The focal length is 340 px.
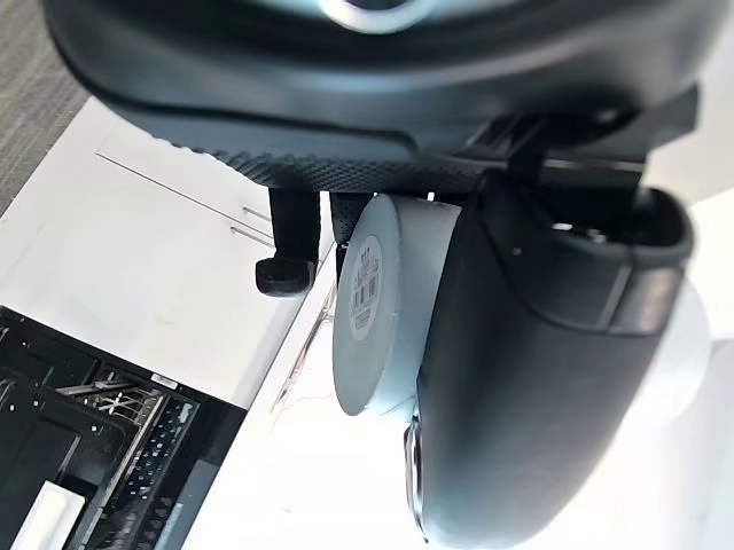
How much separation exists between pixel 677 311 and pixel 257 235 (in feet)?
2.92

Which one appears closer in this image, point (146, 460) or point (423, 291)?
point (423, 291)

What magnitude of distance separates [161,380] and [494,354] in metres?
0.93

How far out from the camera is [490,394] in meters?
0.05

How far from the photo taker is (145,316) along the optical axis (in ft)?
2.59

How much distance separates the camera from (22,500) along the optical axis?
0.47 m

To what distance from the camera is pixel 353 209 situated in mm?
129

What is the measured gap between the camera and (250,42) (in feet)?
0.12

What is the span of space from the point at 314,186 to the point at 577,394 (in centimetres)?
9.4

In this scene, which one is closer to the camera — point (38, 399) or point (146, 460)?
point (38, 399)

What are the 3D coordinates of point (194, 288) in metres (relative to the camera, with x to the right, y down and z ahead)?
(-0.467, -0.014, 0.819)

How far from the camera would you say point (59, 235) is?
777 mm

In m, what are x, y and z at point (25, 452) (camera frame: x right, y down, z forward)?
(-0.531, 0.232, 0.477)

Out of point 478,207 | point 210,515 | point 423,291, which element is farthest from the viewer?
point 210,515

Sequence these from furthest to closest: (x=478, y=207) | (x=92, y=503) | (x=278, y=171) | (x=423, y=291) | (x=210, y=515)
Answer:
(x=210, y=515) → (x=92, y=503) → (x=278, y=171) → (x=423, y=291) → (x=478, y=207)

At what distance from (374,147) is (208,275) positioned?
89.0 cm

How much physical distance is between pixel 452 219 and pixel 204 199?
0.93m

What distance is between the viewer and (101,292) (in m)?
0.78

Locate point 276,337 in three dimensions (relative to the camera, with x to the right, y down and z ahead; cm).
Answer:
(-27.1, 10.8, 83.6)

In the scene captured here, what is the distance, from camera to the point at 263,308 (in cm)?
84.0

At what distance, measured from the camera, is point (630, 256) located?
0.04 meters

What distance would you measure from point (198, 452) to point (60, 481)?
0.998 ft
